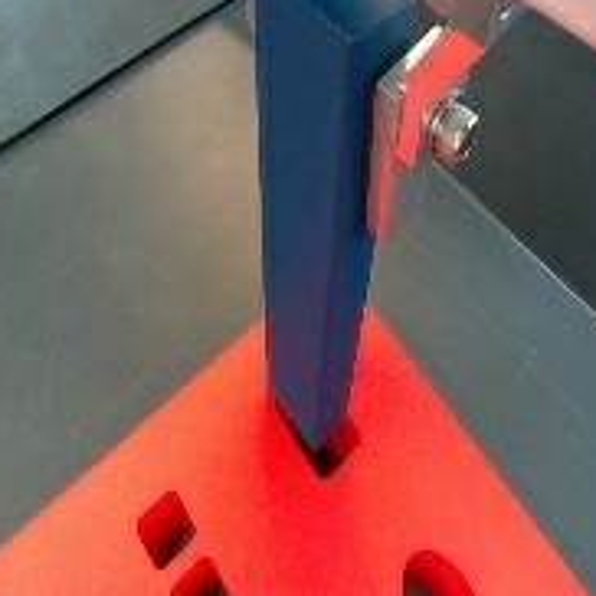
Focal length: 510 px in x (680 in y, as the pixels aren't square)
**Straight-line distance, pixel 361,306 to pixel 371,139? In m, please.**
0.059

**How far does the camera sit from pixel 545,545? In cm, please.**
21.2

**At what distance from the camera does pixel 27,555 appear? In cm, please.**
20.5

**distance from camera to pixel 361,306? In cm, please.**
17.3

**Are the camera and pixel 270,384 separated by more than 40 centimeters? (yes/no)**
No

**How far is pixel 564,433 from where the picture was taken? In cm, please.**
28.4

